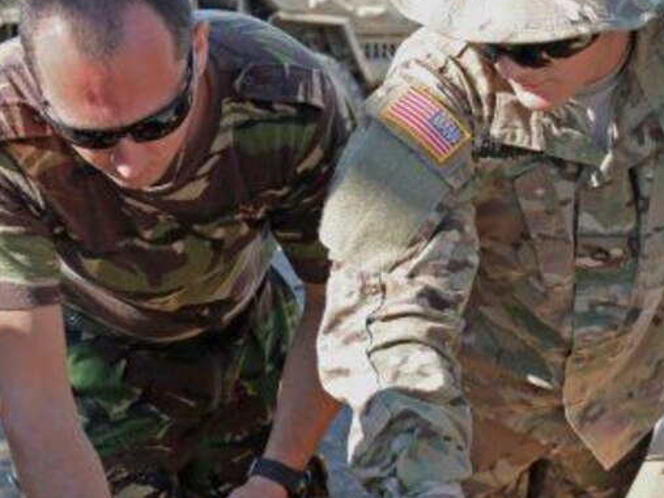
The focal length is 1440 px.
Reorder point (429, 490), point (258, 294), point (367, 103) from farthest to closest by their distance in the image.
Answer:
1. point (258, 294)
2. point (367, 103)
3. point (429, 490)

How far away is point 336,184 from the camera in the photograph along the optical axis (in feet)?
8.26

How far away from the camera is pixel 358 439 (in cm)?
230

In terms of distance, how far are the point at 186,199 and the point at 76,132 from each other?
39cm

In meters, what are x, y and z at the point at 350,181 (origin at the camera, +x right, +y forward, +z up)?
(0.03, 2.49, 0.12)

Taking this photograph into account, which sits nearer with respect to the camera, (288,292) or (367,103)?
(367,103)

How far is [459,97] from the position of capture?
8.55 feet

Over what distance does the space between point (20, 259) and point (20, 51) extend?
413 mm

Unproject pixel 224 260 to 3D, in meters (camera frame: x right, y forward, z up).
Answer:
(-0.22, 2.99, -0.02)

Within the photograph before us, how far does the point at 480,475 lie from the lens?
9.93 ft

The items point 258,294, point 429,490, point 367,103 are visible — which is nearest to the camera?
point 429,490

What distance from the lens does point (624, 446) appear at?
293cm

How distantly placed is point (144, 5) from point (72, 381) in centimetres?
99

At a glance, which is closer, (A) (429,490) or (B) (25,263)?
(A) (429,490)

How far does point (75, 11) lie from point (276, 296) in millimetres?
1087

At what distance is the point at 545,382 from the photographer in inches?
113

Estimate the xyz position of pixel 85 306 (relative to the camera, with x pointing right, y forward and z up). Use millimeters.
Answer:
(-522, 3081, -122)

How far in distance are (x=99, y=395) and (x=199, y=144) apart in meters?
0.68

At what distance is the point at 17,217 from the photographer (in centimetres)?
272

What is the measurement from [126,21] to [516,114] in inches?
28.4

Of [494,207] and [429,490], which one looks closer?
[429,490]

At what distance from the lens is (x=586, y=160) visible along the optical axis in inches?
104

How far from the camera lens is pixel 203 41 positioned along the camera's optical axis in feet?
8.78
